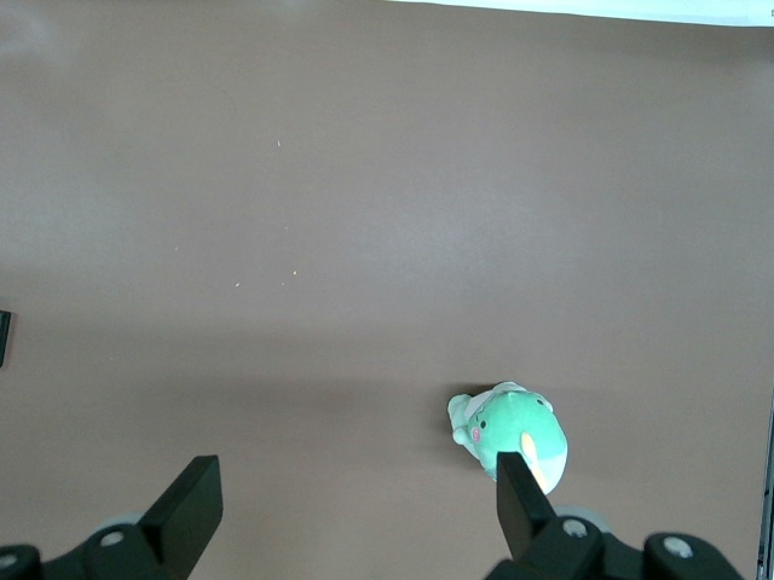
Seen from the wrist camera, the green plush toy at (509, 417) is offset from the fingertips by 14.1 cm to the right.
Moving straight along its axis, the tool tip reaches the level of the green plush toy at (509, 417) after 32.2 cm.
